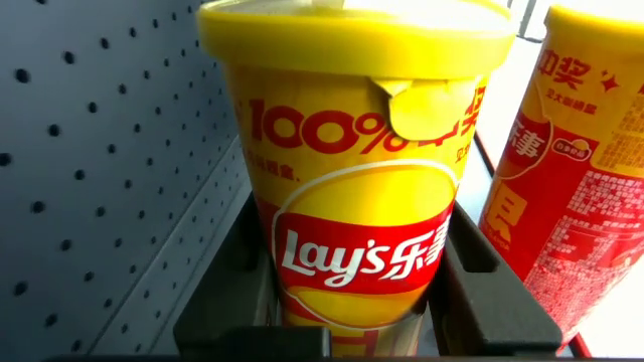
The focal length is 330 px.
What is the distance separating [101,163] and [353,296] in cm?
18.4

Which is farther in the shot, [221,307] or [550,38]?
[550,38]

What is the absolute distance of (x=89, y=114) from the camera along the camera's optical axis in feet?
0.593

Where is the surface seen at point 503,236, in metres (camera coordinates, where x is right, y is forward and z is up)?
(0.089, 0.161, -0.024)

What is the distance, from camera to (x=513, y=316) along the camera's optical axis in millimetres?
67

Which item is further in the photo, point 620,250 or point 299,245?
point 620,250

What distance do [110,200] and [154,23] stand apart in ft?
0.424

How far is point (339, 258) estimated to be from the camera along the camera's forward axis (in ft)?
0.233

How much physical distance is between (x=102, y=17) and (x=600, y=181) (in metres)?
0.260

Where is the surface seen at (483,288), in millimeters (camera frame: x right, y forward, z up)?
(36, 73, -23)

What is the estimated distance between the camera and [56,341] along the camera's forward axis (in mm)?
168

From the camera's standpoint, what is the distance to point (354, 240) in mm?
68

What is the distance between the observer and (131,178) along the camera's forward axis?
0.711ft

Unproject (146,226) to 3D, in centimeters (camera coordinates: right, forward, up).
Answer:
(-12.7, 23.3, -2.8)

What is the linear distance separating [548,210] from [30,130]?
9.26 inches

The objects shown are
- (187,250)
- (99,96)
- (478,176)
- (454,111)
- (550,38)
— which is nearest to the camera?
(454,111)

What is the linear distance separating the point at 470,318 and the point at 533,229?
0.335 ft

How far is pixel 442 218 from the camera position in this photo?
7.3cm

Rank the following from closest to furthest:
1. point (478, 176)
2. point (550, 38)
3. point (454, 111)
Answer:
point (454, 111) → point (550, 38) → point (478, 176)

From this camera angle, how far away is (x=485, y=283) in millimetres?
74

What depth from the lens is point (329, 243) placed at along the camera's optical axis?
0.069 meters

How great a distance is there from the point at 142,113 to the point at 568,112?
24.1 cm

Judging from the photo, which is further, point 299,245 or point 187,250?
point 187,250
